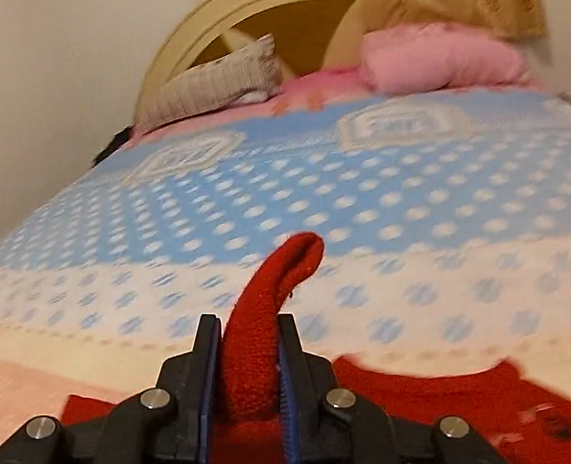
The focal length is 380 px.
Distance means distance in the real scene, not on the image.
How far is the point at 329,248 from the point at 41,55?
6.650 ft

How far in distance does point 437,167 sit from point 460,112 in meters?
0.32

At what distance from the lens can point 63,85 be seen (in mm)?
1753

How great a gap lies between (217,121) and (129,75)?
32.87 inches

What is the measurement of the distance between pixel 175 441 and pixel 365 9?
1.60 m

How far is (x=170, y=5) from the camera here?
1489 millimetres

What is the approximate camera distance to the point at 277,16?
4.640ft

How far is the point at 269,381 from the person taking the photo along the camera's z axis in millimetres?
105

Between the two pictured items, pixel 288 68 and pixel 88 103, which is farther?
pixel 88 103

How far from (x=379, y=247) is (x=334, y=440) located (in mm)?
394

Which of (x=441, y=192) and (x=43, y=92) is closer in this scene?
(x=441, y=192)

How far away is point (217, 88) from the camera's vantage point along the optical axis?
136.6 centimetres

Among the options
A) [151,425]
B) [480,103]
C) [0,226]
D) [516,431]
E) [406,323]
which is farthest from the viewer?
[0,226]

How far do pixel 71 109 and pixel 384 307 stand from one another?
2.11m

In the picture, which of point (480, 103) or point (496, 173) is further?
point (480, 103)

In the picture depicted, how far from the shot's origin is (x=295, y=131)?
921 mm

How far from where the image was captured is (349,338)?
33.7 centimetres

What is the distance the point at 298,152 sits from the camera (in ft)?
2.54

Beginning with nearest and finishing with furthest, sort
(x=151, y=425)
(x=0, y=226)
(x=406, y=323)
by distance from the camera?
(x=151, y=425)
(x=406, y=323)
(x=0, y=226)

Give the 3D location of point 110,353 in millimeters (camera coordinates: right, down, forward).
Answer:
(-196, 140, 380)

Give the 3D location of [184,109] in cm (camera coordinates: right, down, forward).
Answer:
(-39.1, -48.7, 140.2)

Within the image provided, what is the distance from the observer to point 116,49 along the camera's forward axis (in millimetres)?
1640

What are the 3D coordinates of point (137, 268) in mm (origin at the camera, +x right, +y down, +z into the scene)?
(-216, 54, 524)
